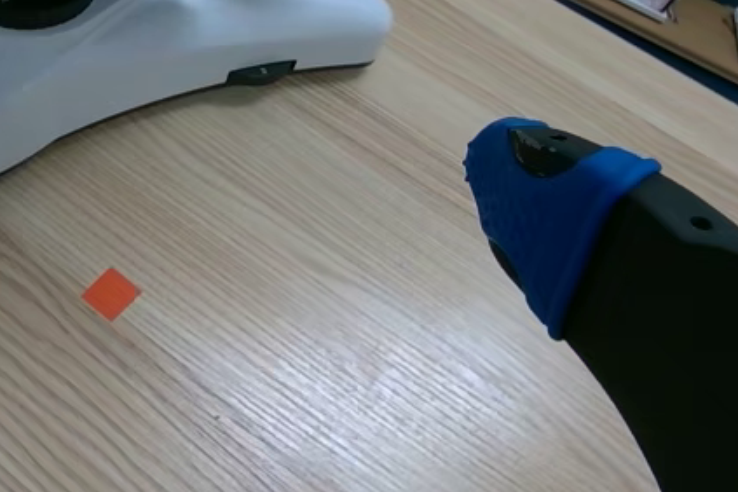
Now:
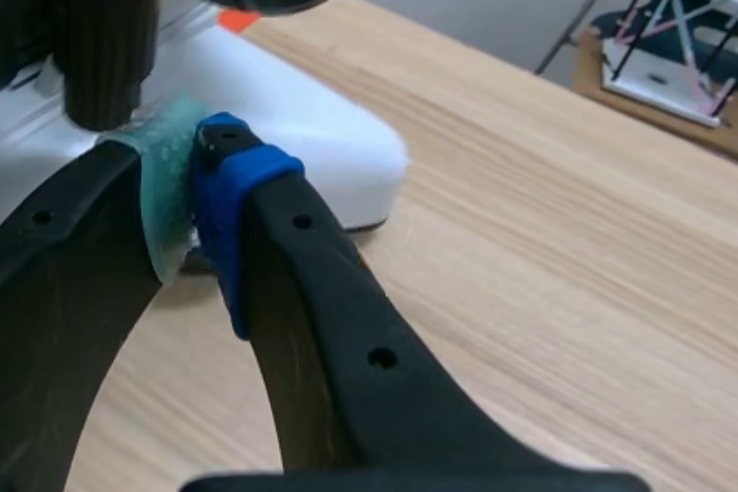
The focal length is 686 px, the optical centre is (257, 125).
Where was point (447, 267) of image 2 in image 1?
[411, 96]
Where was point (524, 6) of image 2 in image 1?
out of view
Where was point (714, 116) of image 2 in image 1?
[663, 11]
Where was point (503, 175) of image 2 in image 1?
[459, 38]
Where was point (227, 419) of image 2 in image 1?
[267, 170]
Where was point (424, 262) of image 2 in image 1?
[396, 91]
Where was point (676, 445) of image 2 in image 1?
hidden
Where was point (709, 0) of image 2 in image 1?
out of view
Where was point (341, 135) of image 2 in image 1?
[349, 0]
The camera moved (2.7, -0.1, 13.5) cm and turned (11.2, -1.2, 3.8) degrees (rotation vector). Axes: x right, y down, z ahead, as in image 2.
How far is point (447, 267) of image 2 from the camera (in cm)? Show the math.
In image 1: (411, 96)
Lens distortion: small
With the camera's turn undone = (411, 96) rotated by (-11.2, 1.2, -3.8) degrees = (430, 220)
Shift in y = 220 - 267 = -47 px
Pixels from centre = 220 - 125 = 95 px
Depth = (focal length * move down - pixels from centre * move ahead) / shift = (686 * (-0.1) - 95 * 13.5) / (-47) = (-68.6 - 1282.5) / (-47) = -1351.1 / (-47) = 28.7 cm
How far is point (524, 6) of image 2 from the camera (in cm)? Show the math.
In image 1: out of view, so can't triangulate
Depth ~ 123.6 cm
